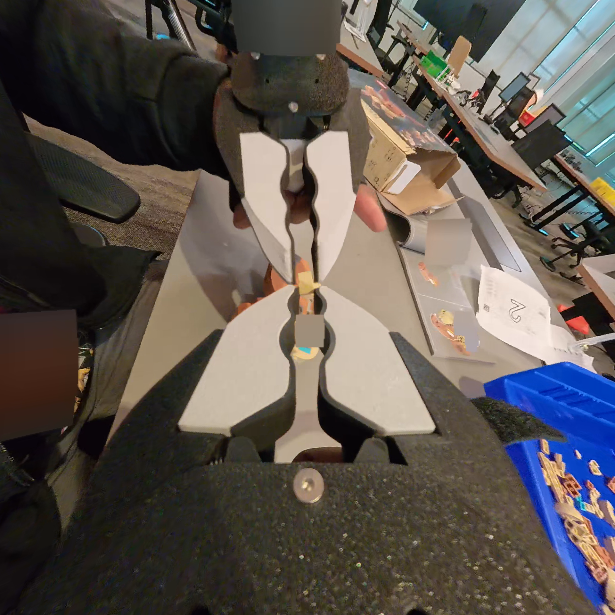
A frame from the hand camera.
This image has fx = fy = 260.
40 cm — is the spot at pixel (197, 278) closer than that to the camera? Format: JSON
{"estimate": true}
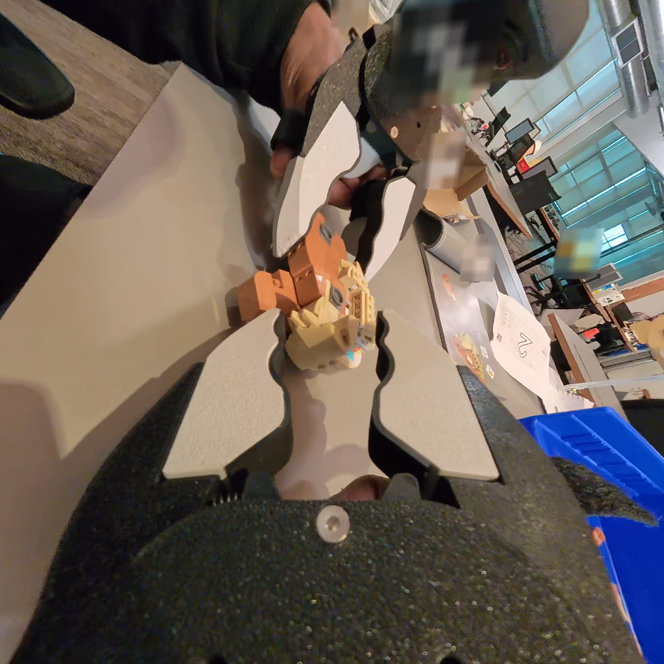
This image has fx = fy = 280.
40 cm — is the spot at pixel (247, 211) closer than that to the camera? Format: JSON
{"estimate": true}
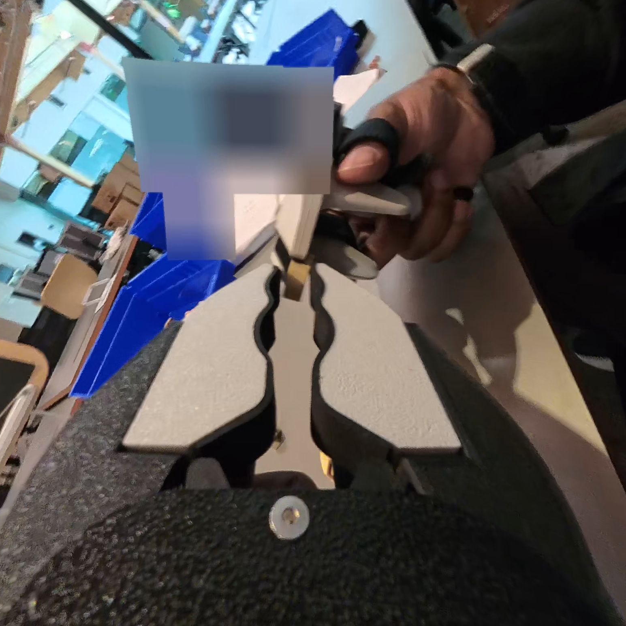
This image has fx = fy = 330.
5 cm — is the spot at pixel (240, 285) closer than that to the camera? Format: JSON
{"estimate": false}
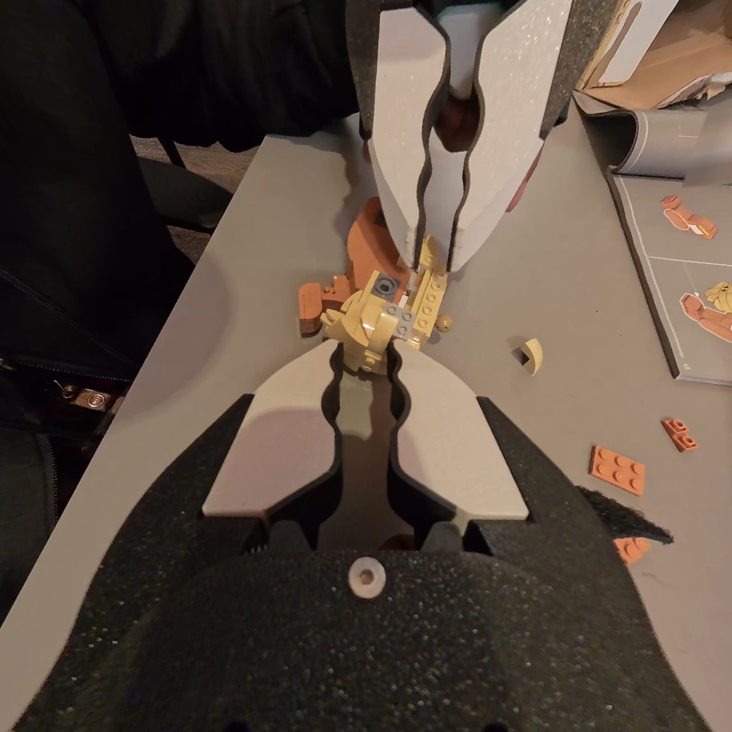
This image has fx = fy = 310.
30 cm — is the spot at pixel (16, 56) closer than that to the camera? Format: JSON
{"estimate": true}
